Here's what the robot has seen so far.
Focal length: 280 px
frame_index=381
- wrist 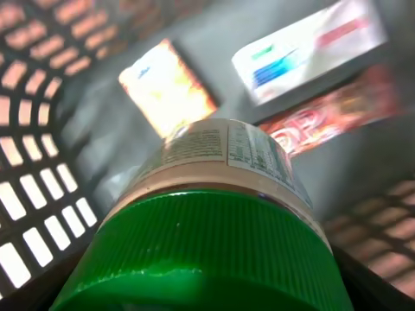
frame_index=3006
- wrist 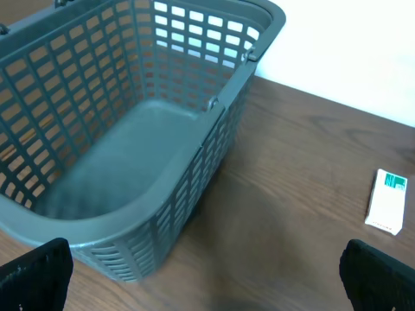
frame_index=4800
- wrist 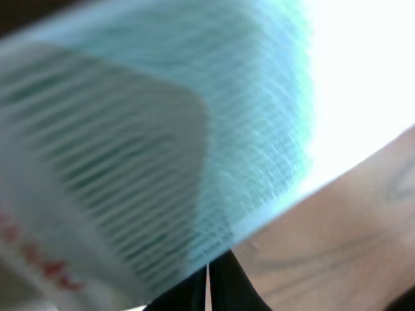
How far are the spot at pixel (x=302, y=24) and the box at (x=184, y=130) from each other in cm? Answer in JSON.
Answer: {"answer_cm": 4.4}
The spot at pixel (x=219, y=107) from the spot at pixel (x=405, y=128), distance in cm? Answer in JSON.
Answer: {"answer_cm": 10.1}
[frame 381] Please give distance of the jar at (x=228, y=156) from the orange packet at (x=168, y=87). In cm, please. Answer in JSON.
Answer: {"answer_cm": 17.2}
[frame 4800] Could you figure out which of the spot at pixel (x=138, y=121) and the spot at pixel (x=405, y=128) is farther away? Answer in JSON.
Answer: {"answer": "spot at pixel (x=405, y=128)"}
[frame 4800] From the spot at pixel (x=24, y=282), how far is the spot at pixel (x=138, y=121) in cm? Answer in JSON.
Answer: {"answer_cm": 5.3}
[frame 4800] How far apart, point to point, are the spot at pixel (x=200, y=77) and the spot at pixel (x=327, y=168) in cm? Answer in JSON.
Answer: {"answer_cm": 6.8}
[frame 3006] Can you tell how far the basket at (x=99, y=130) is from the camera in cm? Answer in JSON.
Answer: {"answer_cm": 55.6}
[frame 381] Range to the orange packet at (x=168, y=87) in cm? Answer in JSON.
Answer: {"answer_cm": 24.1}
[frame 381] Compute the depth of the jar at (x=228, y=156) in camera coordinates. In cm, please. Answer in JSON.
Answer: {"answer_cm": 8.5}
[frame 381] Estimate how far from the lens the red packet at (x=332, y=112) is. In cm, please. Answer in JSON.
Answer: {"answer_cm": 26.2}
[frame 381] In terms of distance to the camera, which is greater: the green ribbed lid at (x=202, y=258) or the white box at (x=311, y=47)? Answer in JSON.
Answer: {"answer": "white box"}
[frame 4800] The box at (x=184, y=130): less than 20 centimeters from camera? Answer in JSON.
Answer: {"answer": true}
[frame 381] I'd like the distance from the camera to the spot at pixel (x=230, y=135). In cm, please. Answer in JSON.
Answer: {"answer_cm": 10.0}
